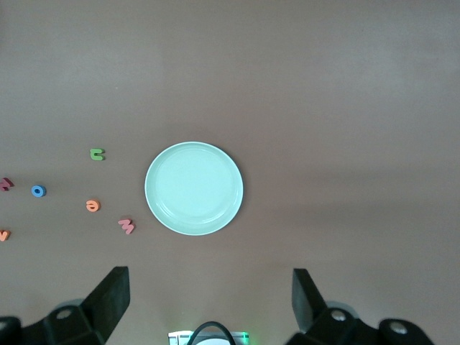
Distance the end effector must still advance to draw level with the blue plate at (194, 181)?
A: 420 mm
B: 203 mm
A
How far sideways must you move the gripper to be aligned with the blue plate at (194, 181)?
A: 63 mm right
B: 63 mm left
B
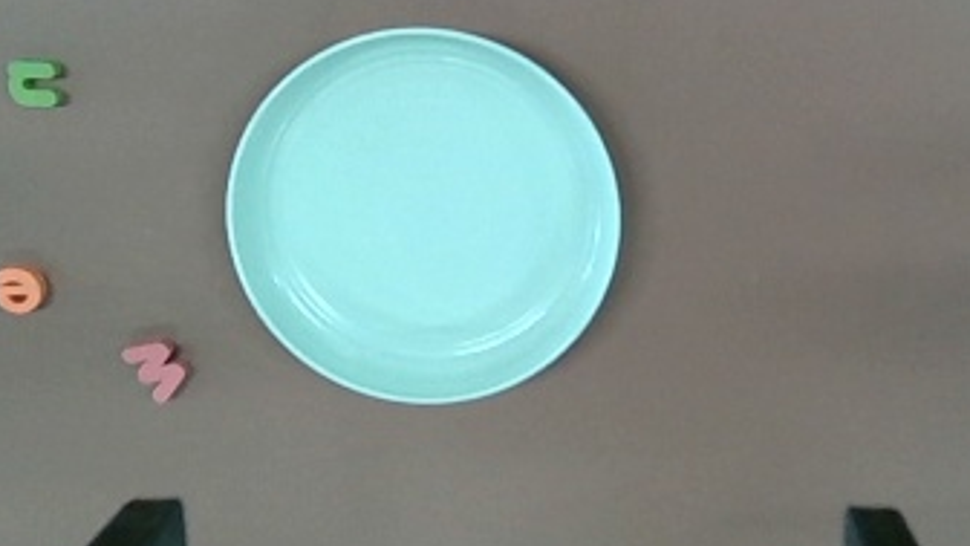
Distance the end effector must still advance to draw level with the blue plate at (422, 192)?
A: 246 mm
B: 421 mm
C: 144 mm
D: 84 mm
B
How far sideways must you move the gripper to be aligned with the blue plate at (422, 192)?
A: 77 mm right
B: 77 mm left
B
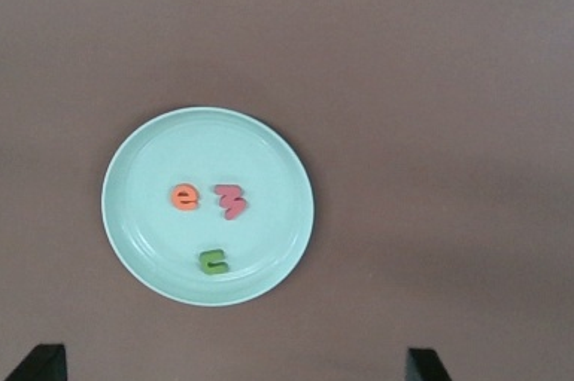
Distance the end effector must still advance to draw level with the blue plate at (167, 241)?
A: 795 mm
B: 204 mm
C: 103 mm
D: 403 mm
D
How far sideways must you move the gripper to be aligned with the blue plate at (167, 241)?
A: 96 mm left
B: 96 mm right
A
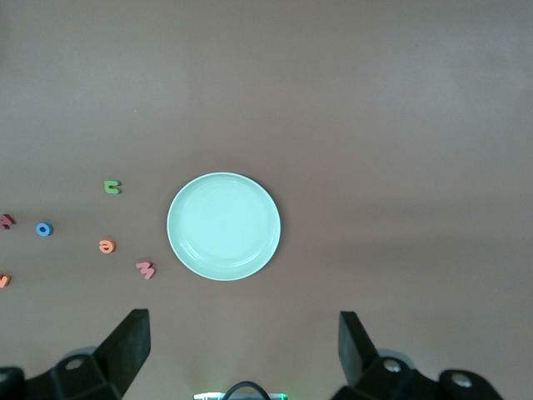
Distance the end effector must still advance to draw level with the blue plate at (222, 221)?
A: 890 mm
B: 421 mm
C: 200 mm
B
How far sideways must you move the gripper to be aligned with the blue plate at (222, 221)?
A: 68 mm right
B: 68 mm left
B
